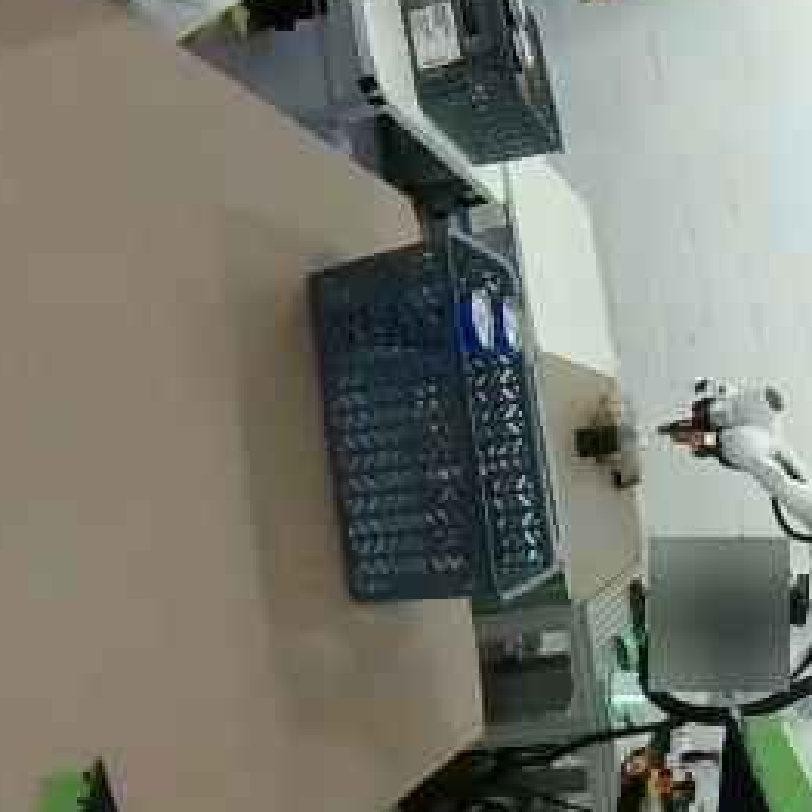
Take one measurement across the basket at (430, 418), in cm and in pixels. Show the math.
Actual span ≈ 27.2 cm
Edge pixels: (408, 247), (456, 593)
Span in the image = √((456 − 408)² + (593 − 247)²) = 349 px
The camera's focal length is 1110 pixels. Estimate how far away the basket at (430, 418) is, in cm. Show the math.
Depth = focal length × actual span / span in the image = 1110 × 27.2 / 349 = 86.5 cm
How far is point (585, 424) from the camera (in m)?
3.17
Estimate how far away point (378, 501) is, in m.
0.87
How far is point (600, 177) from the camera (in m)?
4.89
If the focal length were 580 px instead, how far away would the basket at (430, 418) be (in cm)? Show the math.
Depth = focal length × actual span / span in the image = 580 × 27.2 / 349 = 45.2 cm
